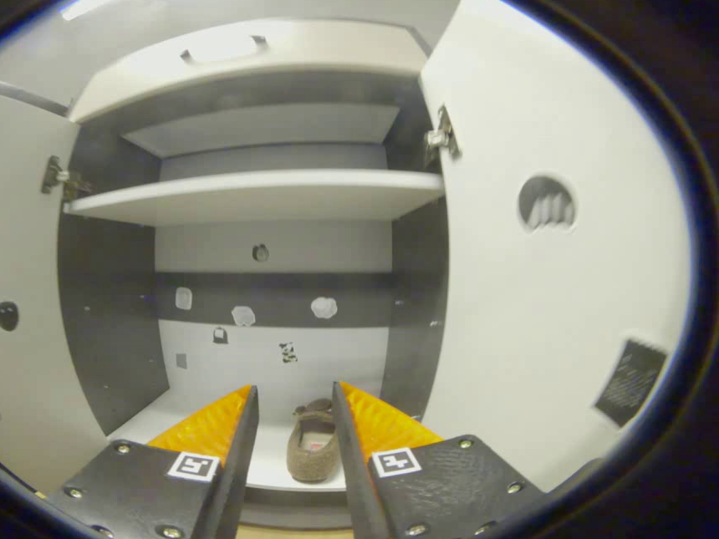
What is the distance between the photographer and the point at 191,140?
0.358 meters

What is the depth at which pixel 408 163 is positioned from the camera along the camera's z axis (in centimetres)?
35.0

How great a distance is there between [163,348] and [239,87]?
1.942 feet

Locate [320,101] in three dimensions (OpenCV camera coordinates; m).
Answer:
(-0.034, -0.246, 0.283)

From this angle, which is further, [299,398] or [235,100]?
[299,398]

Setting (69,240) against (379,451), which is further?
(69,240)

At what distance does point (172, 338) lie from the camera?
17.99 inches

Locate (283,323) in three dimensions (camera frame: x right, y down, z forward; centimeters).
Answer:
(-14.4, 12.1, 49.5)

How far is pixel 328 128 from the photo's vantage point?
1.274 feet

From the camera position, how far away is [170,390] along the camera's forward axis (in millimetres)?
448

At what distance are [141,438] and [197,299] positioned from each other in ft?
1.133

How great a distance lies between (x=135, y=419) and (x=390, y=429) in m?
0.536

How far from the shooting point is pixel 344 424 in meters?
0.101

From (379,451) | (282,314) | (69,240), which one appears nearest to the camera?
(379,451)

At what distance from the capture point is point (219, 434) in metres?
0.077

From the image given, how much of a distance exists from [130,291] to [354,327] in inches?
17.46

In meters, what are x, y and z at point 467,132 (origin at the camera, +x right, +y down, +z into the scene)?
(0.095, -0.122, 0.179)

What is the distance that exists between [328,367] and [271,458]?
0.239 meters

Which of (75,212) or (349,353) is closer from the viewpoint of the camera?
(75,212)

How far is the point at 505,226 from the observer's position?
15.7 cm

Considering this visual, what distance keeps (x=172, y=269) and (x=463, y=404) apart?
0.555m

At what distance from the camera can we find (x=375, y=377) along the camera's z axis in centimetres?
53.1

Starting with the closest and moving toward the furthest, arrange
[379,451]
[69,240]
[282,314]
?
[379,451] < [69,240] < [282,314]
